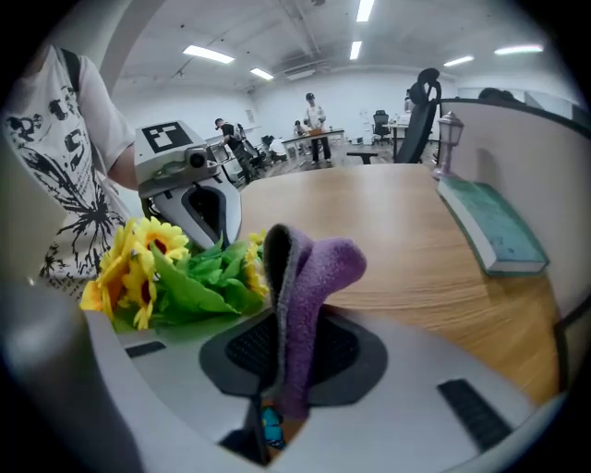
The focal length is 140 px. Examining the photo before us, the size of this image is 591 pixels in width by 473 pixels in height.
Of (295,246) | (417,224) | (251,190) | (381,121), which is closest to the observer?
(295,246)

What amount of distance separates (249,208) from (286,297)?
367mm

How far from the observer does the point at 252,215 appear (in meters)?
0.36

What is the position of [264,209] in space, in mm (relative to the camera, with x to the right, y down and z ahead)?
(-85, -65, 369)

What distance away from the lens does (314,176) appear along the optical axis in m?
0.46

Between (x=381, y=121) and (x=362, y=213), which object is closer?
(x=362, y=213)

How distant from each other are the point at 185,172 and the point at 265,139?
5195mm

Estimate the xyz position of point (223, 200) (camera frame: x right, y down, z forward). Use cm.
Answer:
(-8.2, -3.7, 14.7)

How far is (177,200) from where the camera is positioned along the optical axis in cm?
12.0

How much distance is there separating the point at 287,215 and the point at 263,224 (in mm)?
59

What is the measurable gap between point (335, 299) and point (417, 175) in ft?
1.46

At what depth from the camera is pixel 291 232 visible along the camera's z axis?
0.09 m

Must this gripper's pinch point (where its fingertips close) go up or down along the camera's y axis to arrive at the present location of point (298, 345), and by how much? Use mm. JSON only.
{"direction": "down", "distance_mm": 18}

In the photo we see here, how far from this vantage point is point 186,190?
13.2 centimetres

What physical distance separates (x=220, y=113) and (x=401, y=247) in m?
5.07

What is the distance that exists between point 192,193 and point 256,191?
1.245 ft

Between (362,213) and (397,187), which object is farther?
(397,187)

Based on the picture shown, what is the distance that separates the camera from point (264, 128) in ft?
14.46

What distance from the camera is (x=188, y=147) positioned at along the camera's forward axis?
128mm

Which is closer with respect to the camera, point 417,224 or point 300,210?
point 417,224

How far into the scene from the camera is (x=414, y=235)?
18.4cm

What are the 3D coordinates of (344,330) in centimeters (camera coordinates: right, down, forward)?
(2.5, 5.0, 6.1)

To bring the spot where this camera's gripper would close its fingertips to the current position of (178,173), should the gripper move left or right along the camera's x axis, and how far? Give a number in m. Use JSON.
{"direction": "left", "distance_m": 0.127}

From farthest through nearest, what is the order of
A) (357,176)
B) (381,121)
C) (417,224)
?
(381,121)
(357,176)
(417,224)

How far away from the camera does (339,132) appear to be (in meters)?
2.00

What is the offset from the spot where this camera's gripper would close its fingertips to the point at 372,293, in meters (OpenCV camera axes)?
(0.098, 0.018, 0.038)

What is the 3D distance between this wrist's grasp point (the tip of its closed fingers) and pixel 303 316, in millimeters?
34
